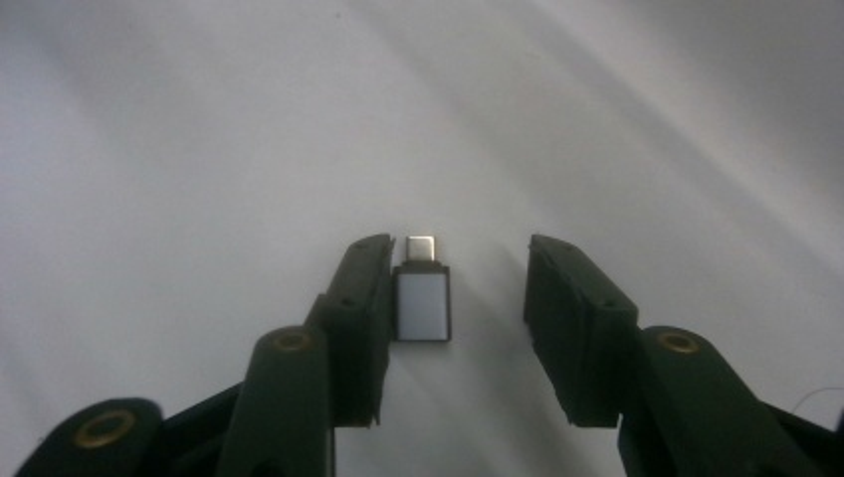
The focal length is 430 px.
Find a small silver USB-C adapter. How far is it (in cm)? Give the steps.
Location: (422, 295)
Endpoints: (422, 237), (422, 340)
Size in the image = 340 - 237 = 103 px
Real size ≈ 2.7 cm
Distance = focal length · real size / size in the image = 430 · 2.7 / 103 = 11.3 cm
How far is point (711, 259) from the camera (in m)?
0.114
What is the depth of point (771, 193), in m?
0.119
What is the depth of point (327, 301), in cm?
7.2
